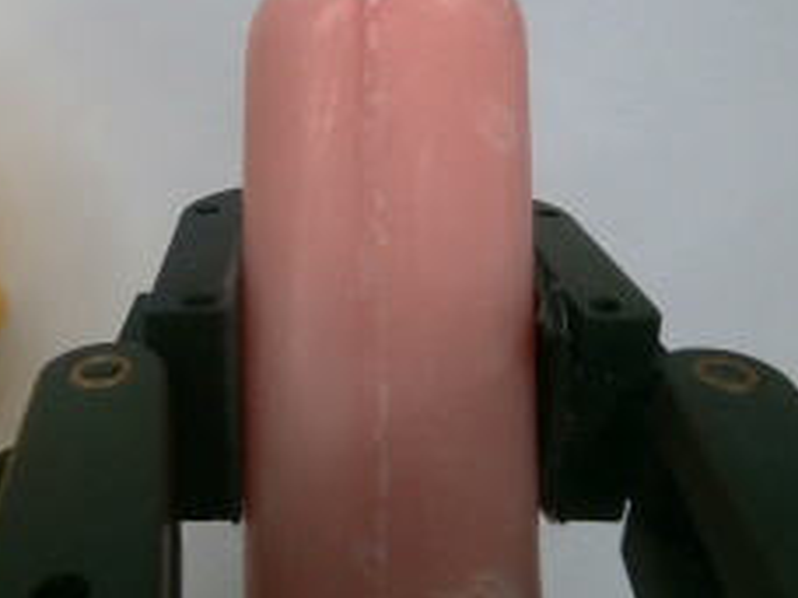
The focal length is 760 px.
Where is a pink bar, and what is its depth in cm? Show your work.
Pixel: (390, 463)
Opposite edges: (247, 323), (530, 320)
Size in the image = sqrt((530 - 247)**2 + (323 - 320)**2) = 283 px
True size ~ 3.1 cm
Distance from the camera = focal length * true size / size in the image = 760 * 3.1 / 283 = 8.3 cm
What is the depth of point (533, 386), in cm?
8.3
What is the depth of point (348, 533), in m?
0.076
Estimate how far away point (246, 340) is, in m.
0.085
